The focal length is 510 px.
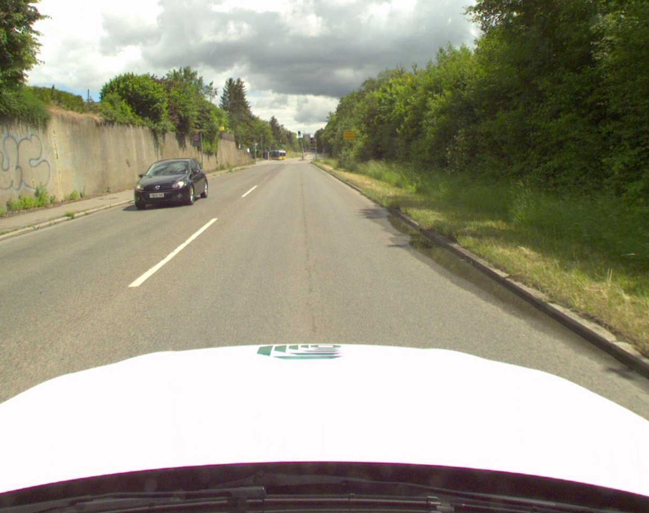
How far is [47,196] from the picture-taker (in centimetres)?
1625

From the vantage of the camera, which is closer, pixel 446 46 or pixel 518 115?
pixel 518 115

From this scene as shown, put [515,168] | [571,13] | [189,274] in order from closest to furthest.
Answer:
[189,274] < [571,13] < [515,168]

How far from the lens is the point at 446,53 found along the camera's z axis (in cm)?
2990

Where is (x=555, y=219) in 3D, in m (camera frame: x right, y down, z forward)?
(3.99, -0.69, 9.31)

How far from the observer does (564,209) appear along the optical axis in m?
9.73

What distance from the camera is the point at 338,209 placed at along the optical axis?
13.7 meters

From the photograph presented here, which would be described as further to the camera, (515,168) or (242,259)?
(515,168)

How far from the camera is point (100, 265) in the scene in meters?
7.38

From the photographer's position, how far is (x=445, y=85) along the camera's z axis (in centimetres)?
2241

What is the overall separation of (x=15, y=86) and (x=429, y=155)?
55.9 ft

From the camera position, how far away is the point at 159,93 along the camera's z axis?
29553 millimetres

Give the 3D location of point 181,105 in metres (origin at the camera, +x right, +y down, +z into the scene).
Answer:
(-10.51, -10.82, 35.66)

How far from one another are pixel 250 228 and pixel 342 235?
1980mm

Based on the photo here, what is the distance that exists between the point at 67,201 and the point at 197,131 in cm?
2367

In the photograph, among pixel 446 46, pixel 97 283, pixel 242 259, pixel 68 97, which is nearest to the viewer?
pixel 97 283

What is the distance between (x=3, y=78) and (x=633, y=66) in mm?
15447

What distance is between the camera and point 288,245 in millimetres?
8667

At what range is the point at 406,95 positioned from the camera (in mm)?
34448

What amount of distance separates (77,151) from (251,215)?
10.8 m

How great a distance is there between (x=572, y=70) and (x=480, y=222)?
526 centimetres

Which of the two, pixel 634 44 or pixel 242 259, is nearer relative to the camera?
pixel 242 259

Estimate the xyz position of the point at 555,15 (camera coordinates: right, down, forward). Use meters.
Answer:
(5.95, -6.08, 12.68)
